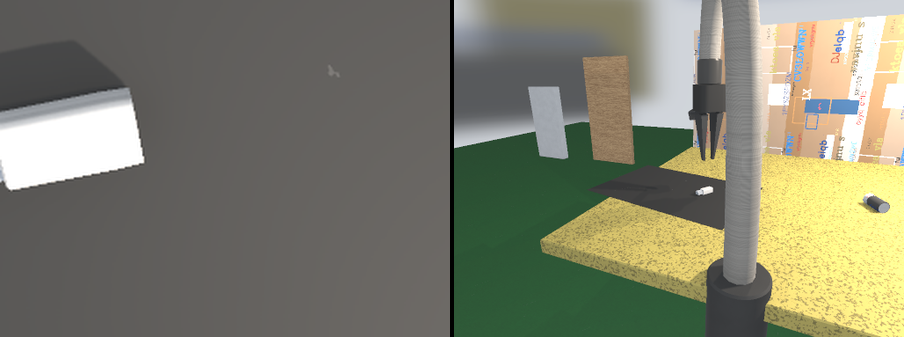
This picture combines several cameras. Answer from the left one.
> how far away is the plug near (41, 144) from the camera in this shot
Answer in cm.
about 17cm
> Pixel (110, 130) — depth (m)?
about 0.17m
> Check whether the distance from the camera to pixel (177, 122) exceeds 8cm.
yes
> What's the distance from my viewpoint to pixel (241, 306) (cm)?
about 21cm
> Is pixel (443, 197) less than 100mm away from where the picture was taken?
no
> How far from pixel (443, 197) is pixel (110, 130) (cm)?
about 8cm
